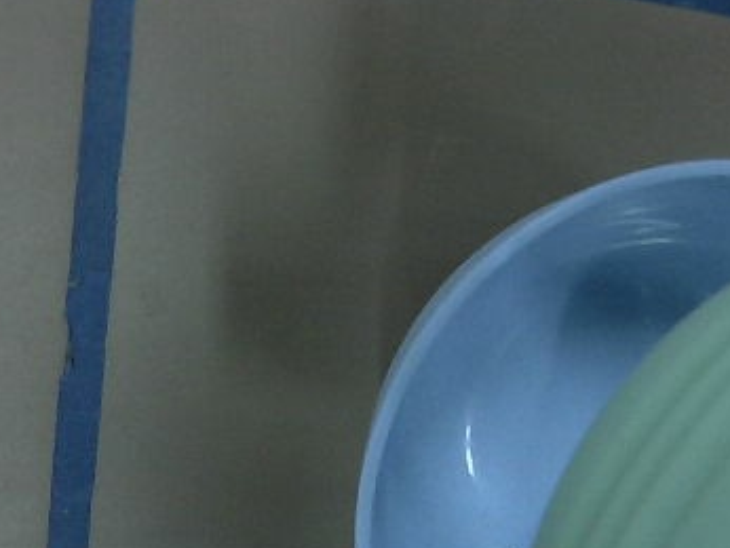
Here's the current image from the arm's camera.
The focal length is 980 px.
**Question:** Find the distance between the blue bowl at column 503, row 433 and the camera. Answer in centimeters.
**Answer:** 25.4 cm

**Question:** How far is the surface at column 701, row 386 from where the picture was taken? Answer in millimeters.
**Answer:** 113 mm

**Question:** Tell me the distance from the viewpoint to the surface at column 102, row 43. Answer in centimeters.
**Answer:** 23.7 cm

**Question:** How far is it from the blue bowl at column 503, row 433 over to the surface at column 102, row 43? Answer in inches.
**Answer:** 5.4 in

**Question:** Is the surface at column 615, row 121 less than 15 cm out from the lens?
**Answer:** no

